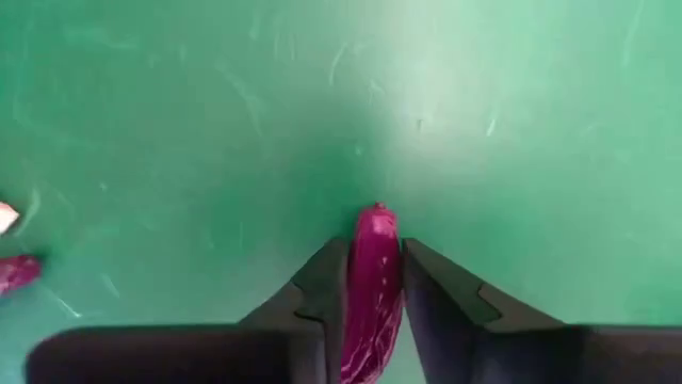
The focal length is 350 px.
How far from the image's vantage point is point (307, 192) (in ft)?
0.365

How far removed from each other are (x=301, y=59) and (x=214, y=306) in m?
0.086

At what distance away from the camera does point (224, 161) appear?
0.359 feet

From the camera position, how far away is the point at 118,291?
11.7 centimetres

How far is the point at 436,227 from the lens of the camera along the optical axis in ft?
0.370

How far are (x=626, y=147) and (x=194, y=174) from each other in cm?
13.8

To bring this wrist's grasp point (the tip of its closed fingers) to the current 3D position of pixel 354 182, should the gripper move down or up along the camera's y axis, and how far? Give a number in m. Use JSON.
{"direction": "up", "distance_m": 0.022}

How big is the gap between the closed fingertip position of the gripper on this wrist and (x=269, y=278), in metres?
0.037

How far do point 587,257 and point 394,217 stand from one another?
0.224 ft

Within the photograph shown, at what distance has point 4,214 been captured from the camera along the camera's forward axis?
0.357 feet

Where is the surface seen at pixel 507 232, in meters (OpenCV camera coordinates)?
(0.055, 0.013, 0.113)

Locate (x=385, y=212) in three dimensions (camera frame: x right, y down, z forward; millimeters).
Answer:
(13, 6, 103)

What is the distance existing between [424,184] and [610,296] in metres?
0.075

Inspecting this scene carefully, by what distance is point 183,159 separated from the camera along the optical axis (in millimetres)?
110

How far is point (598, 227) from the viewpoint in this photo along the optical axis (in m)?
0.112

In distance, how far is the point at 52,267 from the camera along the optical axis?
11.5cm

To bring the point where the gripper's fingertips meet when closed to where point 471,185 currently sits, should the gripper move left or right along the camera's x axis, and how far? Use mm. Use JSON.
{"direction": "right", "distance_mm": 31}

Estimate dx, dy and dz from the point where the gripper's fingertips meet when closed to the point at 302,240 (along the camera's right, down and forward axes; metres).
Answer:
(-0.023, -0.003, 0.005)

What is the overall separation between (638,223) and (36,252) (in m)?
0.200

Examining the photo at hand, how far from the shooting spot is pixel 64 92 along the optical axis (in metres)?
0.106

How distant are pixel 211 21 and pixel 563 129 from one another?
113mm

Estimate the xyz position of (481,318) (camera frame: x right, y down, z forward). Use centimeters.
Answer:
(2.5, 2.2, 6.2)
